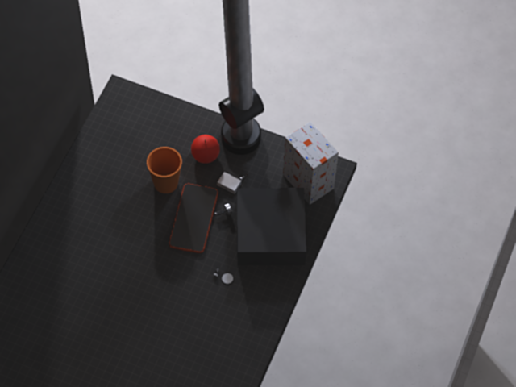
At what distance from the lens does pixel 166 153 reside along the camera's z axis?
2.954 meters

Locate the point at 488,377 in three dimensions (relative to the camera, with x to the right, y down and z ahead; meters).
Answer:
(0.589, 0.470, 3.505)

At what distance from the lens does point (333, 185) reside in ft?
9.805

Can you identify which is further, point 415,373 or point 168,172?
point 415,373

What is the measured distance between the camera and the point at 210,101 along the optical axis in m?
3.899

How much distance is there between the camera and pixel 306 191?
116.22 inches

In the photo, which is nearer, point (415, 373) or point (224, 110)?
point (224, 110)

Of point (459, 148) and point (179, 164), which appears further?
point (459, 148)

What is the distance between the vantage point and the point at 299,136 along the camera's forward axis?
2.885 metres

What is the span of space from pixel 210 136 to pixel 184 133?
8.8 cm

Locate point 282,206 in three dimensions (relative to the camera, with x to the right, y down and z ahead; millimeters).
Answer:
(52, 28, 2908)

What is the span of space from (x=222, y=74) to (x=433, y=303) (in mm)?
910

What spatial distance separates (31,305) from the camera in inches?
112.34

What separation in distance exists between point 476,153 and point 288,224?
1104 mm

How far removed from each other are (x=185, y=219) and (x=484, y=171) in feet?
3.819

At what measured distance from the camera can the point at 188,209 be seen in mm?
2963

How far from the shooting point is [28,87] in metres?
2.857
